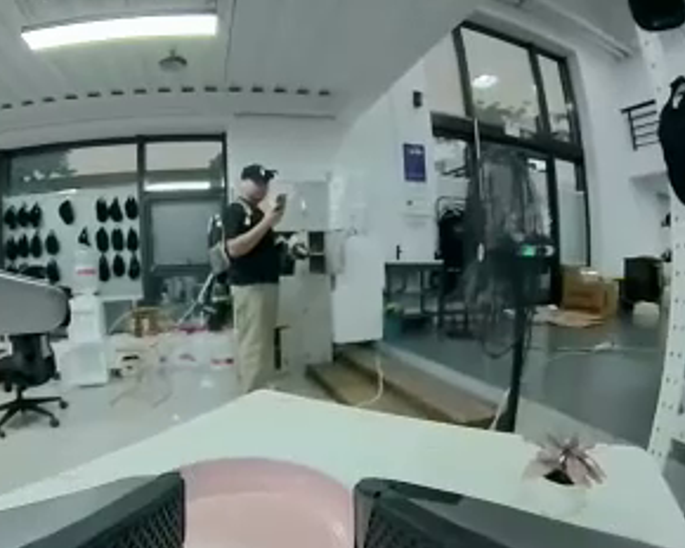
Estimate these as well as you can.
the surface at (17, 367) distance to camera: 170.4 cm.
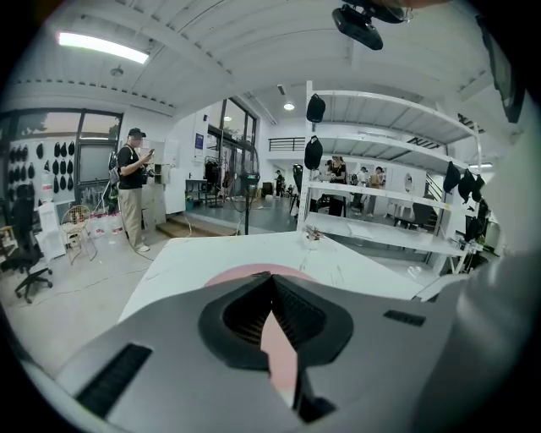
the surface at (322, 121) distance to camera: 134.7 cm.
